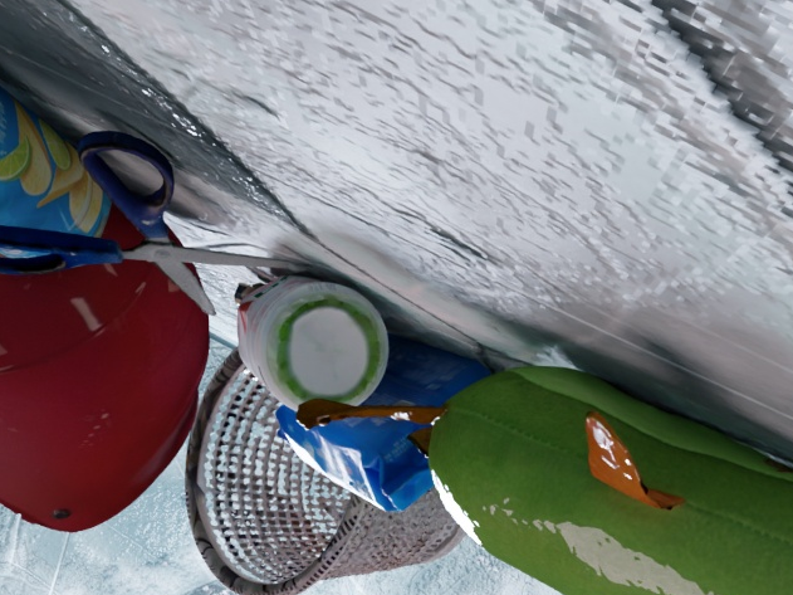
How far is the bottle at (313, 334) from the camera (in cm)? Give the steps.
Endpoints: (238, 342), (389, 342)
Real size ≈ 8.7 cm
Size in pixels = 389 − 238 = 151 px
Focal length ≈ 1150 px
Depth = focal length × real size ÷ size in pixels = 1150 × 8.7 ÷ 151 = 66.3 cm
